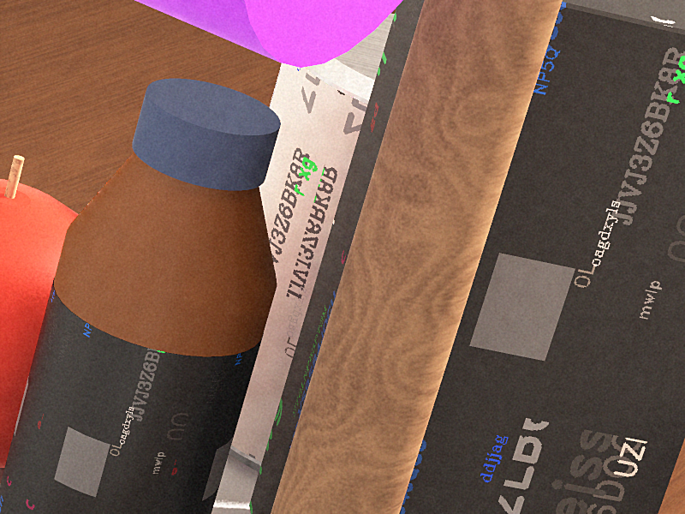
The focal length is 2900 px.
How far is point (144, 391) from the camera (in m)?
0.63
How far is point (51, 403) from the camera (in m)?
0.64
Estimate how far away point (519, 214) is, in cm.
60.0
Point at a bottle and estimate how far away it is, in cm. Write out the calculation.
Location: (152, 318)
Edge pixels: (52, 283), (261, 340)
Apparent span = √((261 - 52)² + (340 - 283)²) = 217 px
True span ≈ 4.8 cm
Depth = focal length · true span / apparent span = 2900 · 4.8 / 217 = 64.1 cm
